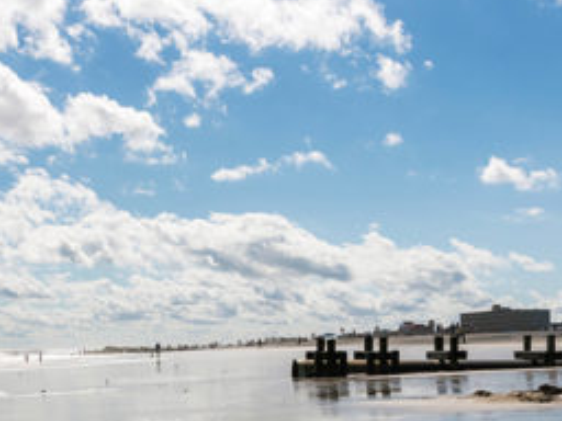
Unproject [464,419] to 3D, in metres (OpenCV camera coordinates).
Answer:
(4.13, 4.90, 17.00)

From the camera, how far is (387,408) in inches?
812

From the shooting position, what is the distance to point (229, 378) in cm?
4222

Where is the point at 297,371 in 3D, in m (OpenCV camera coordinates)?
(0.85, 8.79, 38.26)

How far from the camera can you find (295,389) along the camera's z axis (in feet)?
101

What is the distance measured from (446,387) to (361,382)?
6608 millimetres

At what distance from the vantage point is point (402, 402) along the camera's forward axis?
22830 millimetres

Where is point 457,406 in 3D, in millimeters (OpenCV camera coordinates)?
(4767, 5510, 20358)

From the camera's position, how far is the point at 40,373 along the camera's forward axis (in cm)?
5189

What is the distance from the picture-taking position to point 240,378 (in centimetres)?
4196

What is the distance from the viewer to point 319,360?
38.8 meters

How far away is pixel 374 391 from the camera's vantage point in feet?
94.7

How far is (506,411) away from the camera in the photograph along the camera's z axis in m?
18.8

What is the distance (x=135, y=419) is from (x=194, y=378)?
24.5m
